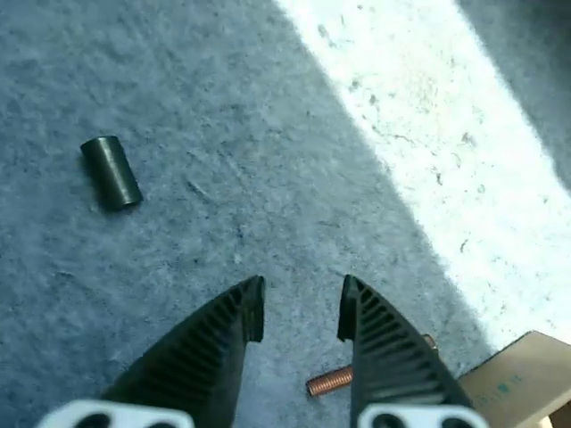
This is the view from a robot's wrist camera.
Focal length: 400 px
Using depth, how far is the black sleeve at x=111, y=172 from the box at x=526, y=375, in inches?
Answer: 9.4 inches.
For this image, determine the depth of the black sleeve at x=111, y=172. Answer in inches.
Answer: 7.6 inches.
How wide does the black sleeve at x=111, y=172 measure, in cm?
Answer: 2.0 centimetres.
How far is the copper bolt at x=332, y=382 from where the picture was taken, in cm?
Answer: 22.1 centimetres.
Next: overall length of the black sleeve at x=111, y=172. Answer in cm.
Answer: 3.5 centimetres.
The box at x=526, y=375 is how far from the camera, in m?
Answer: 0.216 metres.
